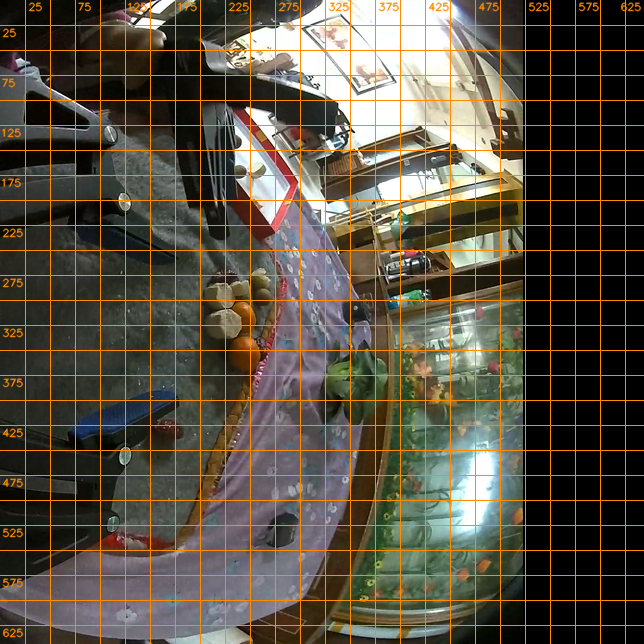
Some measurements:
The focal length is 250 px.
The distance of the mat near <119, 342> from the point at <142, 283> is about 5.5 cm.
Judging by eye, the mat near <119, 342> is 17.9 cm from the camera.
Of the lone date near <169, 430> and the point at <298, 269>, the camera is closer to the lone date near <169, 430>.
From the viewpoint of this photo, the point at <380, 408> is 106.9 cm away.
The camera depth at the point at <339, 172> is 324.1 cm.
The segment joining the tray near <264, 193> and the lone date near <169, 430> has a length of 38.4 cm.
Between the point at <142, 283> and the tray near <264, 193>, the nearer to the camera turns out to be the point at <142, 283>.
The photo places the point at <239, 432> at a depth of 24.5 cm.
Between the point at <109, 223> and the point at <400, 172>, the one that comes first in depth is the point at <109, 223>.
